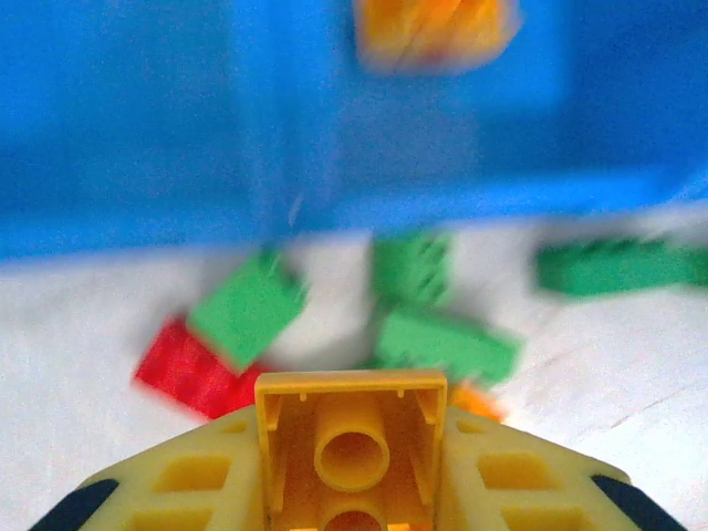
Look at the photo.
Operator: Need depth of the yellow brick located at [352, 443] from the camera.
A. 14 cm
B. 8 cm
Robot: B
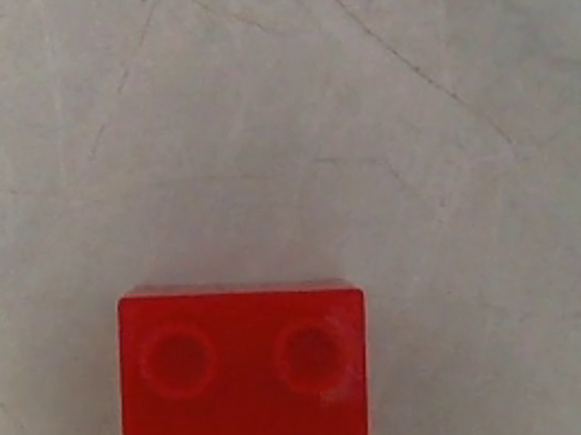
Operator: Need depth of the point at [464, 233] from the camera.
A. 6 cm
B. 3 cm
C. 13 cm
D. 1 cm
Robot: C
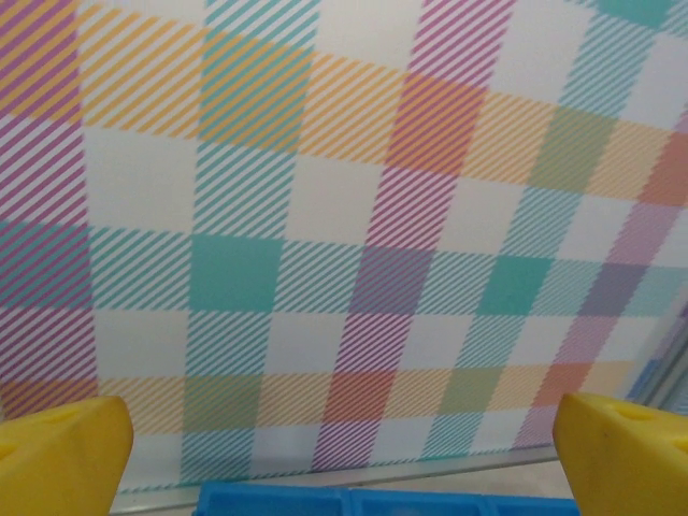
Operator: Need depth of the point at [504, 178] from the camera.
A. 47 cm
B. 101 cm
Robot: A
